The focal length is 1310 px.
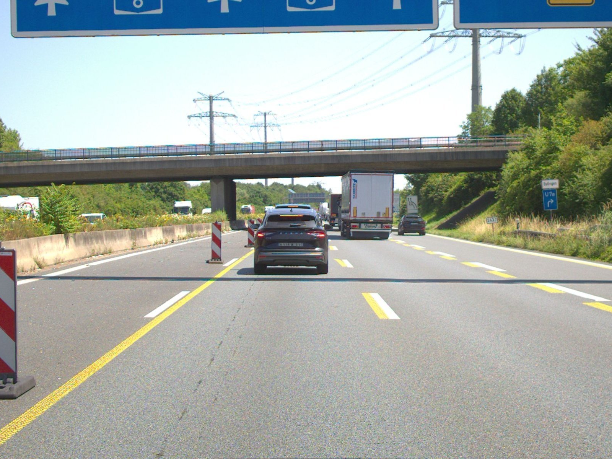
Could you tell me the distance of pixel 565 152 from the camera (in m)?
76.7

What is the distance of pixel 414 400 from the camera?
34.9 ft

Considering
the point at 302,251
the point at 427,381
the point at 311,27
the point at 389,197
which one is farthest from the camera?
the point at 389,197

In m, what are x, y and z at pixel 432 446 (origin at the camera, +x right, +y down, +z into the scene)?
(0.82, 1.40, 8.52)

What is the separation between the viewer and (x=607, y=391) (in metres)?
11.4

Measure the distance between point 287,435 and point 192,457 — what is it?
38.6 inches

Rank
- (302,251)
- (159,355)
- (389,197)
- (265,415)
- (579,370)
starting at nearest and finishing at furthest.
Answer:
(265,415), (579,370), (159,355), (302,251), (389,197)

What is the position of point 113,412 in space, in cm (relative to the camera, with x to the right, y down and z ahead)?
(-146, 138, 996)

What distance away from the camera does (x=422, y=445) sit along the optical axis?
8470 millimetres

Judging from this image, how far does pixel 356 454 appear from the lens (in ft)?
27.0

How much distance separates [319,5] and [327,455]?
834 inches

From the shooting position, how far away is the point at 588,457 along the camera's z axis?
26.6 feet

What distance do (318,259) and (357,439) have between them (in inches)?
875

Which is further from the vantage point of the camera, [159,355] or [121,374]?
[159,355]

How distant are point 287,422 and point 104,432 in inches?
52.7

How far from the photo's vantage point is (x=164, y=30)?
93.4 feet

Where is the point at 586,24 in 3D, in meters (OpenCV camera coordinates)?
(6.10, -4.42, 28.43)

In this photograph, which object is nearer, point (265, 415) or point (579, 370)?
point (265, 415)

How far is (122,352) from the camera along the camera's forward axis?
559 inches

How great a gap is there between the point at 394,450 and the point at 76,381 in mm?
3919

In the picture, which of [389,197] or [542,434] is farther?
[389,197]

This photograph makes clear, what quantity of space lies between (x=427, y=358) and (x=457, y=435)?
465 centimetres

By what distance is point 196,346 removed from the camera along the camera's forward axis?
14.7 metres
